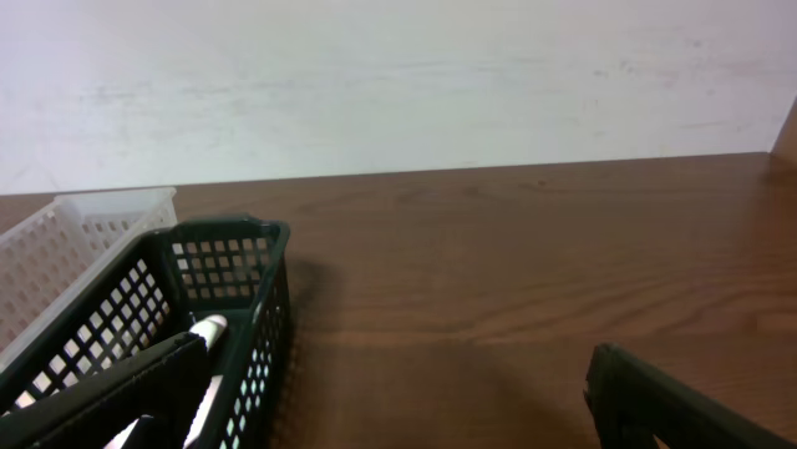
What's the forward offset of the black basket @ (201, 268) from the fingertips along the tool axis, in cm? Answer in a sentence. The approach-axis offset between the TCP and the black basket @ (201, 268) is 22.5 cm.
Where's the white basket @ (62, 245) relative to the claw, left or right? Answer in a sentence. Relative to my fingers, the white basket @ (62, 245) is on my left.
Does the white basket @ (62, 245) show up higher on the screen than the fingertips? Yes.
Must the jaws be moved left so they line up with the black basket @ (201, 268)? Yes
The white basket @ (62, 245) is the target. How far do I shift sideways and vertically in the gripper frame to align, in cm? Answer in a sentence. Aligning the claw with the white basket @ (62, 245) in the gripper's own frame takes 31.9 cm to the left and 10.7 cm down.
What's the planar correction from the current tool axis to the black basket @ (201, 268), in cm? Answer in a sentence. To line the gripper up with the black basket @ (201, 268) in its own frame, it should move 16.8 cm to the left and 10.8 cm down.
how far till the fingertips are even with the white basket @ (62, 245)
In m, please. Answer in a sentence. The gripper's remaining advance to be level with the white basket @ (62, 245) is 0.265 m.
